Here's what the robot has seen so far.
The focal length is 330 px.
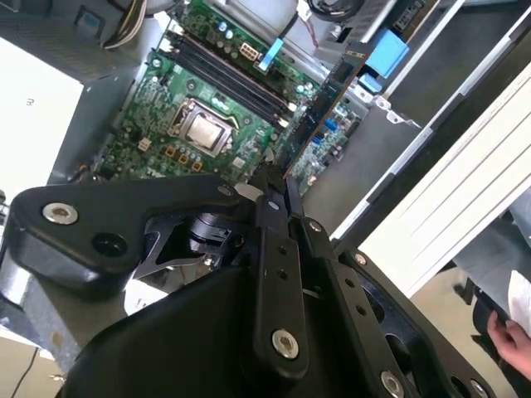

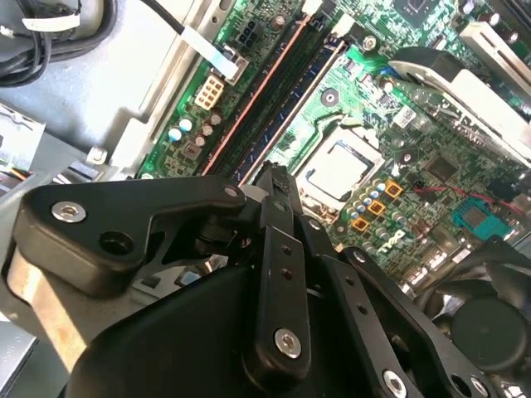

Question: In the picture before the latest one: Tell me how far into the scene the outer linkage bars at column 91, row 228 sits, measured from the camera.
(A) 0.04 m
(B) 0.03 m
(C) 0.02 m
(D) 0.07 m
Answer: D

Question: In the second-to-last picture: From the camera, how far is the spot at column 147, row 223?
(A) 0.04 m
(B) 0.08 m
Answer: B

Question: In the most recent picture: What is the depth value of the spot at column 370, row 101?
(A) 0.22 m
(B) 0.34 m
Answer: A

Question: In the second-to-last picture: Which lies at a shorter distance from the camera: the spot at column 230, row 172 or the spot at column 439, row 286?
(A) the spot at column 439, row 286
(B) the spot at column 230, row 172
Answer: B

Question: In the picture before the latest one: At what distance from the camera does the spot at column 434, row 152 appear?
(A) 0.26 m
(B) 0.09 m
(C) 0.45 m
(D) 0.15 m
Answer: A

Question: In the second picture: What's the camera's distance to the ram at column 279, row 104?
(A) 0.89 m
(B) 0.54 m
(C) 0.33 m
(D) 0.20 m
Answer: D

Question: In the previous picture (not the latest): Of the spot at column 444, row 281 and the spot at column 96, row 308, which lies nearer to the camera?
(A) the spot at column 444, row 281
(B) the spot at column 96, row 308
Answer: B

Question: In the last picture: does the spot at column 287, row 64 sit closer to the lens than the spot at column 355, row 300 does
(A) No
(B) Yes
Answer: A

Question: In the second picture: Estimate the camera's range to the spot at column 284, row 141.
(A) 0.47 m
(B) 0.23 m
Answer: B

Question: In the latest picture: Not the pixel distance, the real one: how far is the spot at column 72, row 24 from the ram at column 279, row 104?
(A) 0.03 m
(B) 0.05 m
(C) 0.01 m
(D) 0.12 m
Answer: D

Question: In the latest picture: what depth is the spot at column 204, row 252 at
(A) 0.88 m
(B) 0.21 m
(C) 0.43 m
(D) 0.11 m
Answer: D

